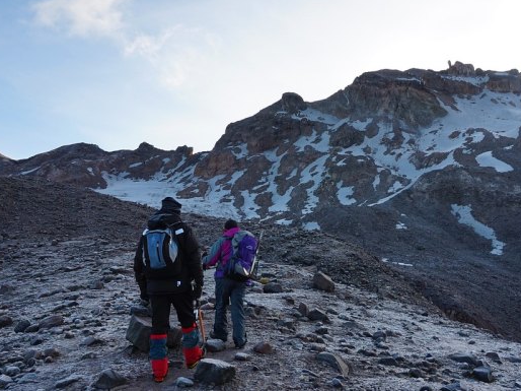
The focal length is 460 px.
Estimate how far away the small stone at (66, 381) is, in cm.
552.7
